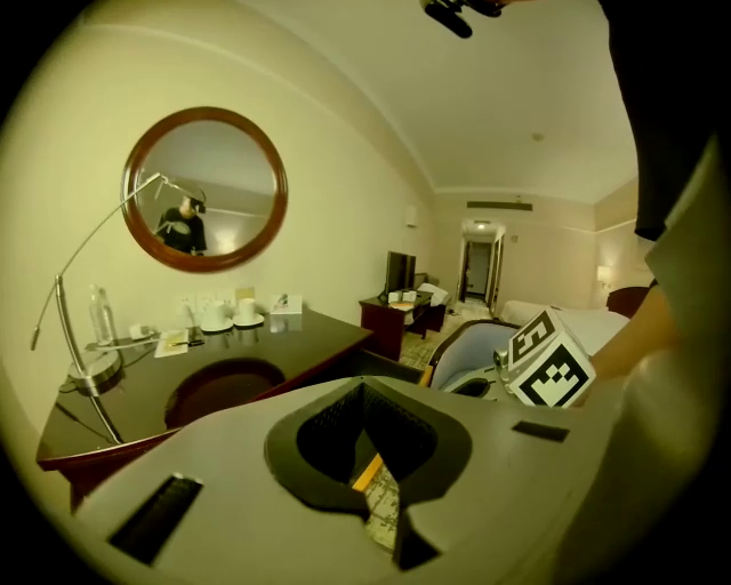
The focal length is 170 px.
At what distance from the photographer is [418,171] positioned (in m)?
2.496

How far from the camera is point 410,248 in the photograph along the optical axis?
2.527 metres

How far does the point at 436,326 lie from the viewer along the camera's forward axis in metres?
2.643

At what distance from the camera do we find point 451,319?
3250mm

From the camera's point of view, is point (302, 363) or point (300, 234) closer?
point (302, 363)

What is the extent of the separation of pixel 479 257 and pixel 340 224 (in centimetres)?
496.7

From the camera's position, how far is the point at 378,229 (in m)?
1.729

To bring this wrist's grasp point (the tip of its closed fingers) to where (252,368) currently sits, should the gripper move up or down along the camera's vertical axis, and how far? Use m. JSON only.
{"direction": "down", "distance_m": 0.173}

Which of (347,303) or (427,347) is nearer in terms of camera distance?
(347,303)

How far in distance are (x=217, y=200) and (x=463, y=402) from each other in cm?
99.4

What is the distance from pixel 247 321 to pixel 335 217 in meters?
0.921

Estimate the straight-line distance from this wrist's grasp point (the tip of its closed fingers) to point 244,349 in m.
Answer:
0.596

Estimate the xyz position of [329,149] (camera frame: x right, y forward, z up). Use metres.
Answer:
(-0.232, 1.055, 1.040)

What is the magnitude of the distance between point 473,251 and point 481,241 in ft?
1.303

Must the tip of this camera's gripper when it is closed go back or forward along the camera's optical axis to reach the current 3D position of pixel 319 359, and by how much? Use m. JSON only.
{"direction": "forward", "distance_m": 0.419}

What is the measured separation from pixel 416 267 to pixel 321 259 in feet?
6.874

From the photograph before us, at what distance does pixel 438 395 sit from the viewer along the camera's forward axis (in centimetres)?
7.8

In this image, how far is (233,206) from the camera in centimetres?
66.7

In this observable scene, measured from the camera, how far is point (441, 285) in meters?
3.590

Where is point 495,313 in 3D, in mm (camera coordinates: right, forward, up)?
(2931, 3227, -512)

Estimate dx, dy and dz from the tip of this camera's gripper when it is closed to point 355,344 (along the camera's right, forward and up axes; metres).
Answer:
(-0.030, 0.554, -0.161)

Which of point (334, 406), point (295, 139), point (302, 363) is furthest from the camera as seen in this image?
point (295, 139)

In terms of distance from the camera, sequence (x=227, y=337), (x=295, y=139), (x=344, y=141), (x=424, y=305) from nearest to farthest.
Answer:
(x=227, y=337), (x=295, y=139), (x=344, y=141), (x=424, y=305)

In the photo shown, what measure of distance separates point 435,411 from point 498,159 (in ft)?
11.457

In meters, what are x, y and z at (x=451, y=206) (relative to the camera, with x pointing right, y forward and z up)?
(1.970, 3.307, 1.835)

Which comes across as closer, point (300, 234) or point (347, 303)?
point (300, 234)

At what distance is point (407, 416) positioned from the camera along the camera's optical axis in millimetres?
68
